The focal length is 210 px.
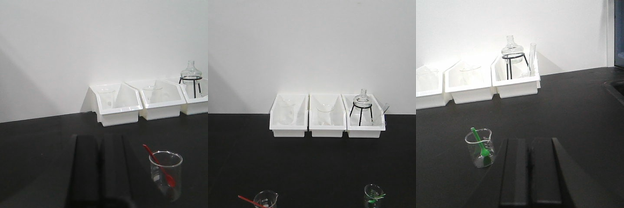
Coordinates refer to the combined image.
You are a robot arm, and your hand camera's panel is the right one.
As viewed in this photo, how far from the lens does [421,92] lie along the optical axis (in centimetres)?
72.5

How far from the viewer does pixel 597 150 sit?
403mm

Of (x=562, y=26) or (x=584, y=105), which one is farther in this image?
(x=562, y=26)

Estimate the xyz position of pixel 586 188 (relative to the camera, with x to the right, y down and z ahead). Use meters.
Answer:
(0.023, 0.030, 0.076)

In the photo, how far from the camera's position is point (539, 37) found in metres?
0.848

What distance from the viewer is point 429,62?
90.9 cm

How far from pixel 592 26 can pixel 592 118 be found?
473 mm

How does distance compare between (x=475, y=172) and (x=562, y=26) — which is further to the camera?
(x=562, y=26)

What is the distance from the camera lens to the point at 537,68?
68.8cm

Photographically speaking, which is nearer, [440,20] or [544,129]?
[544,129]

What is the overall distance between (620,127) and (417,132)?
51.0 centimetres

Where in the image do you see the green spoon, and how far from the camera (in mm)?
[478, 138], 401 mm

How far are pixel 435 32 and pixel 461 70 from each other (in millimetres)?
242

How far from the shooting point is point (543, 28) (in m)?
0.835

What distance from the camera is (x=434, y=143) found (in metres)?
0.530

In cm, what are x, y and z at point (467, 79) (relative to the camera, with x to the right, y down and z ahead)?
(-18.3, -8.5, 75.6)

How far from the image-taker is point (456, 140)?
525 mm

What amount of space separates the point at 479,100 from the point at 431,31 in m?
0.364
